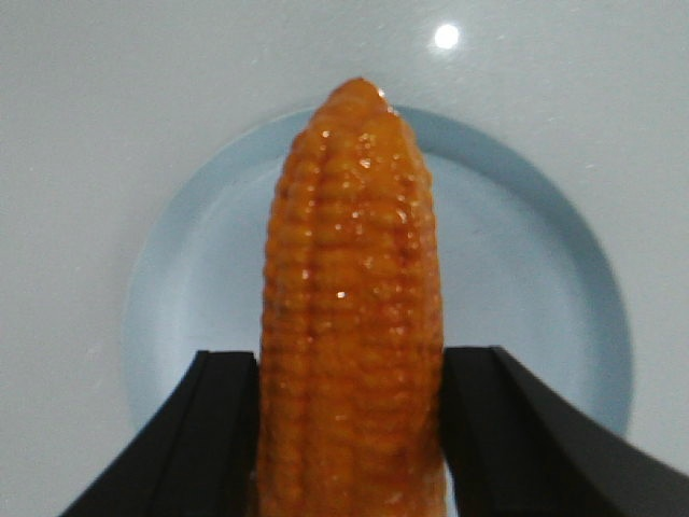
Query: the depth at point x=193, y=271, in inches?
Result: About 8.6 in
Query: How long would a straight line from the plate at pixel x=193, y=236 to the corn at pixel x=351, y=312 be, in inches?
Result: About 5.2 in
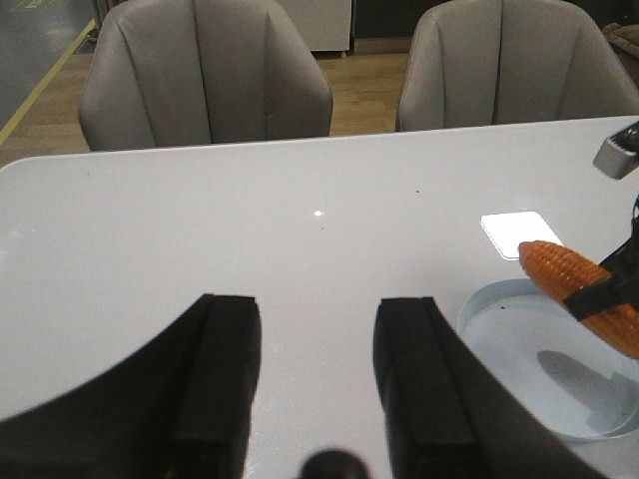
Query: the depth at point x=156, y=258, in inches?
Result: About 23.8 in
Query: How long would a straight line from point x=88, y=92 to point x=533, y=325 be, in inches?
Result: About 33.2 in
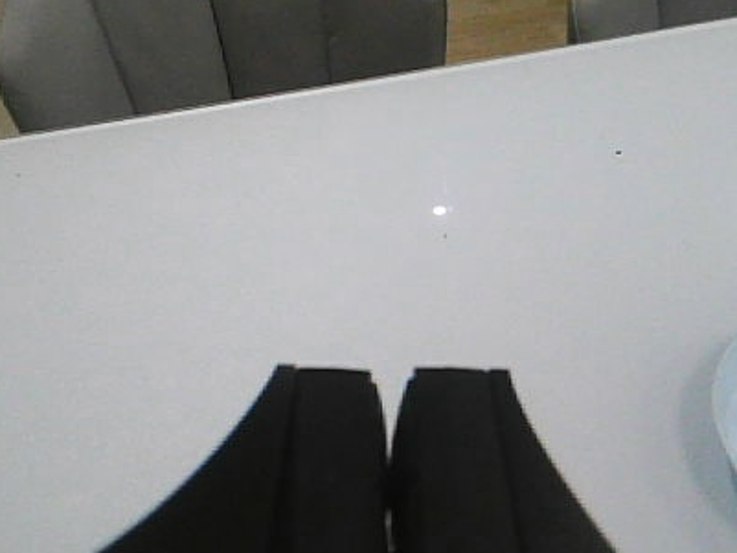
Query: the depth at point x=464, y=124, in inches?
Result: About 29.8 in
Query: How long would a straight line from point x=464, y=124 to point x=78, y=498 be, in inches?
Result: About 16.8 in
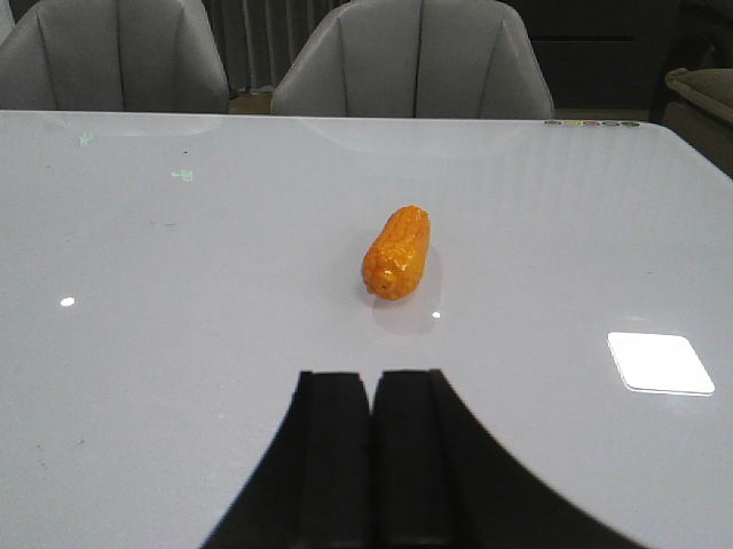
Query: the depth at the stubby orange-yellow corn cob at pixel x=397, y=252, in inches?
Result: About 16.8 in
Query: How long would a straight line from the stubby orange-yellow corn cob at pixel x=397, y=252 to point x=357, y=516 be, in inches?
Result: About 13.9 in
